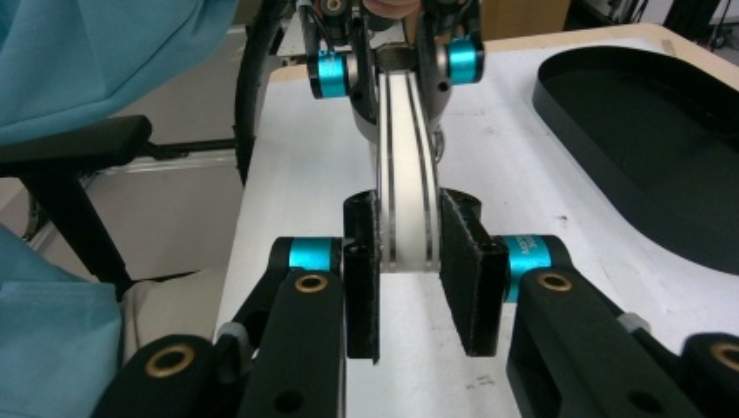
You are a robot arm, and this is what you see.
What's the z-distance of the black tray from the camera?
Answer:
Around 35.4 cm.
